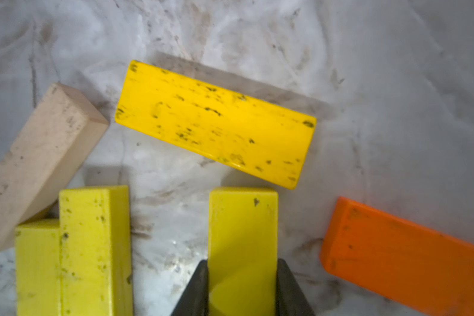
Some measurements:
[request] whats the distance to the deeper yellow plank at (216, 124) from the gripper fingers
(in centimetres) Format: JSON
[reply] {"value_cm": 6.5}
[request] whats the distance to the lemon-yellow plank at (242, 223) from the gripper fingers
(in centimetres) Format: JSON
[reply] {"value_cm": 2.9}
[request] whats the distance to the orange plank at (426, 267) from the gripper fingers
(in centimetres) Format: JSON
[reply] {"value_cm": 7.3}
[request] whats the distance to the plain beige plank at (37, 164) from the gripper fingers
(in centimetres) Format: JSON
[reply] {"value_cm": 12.0}
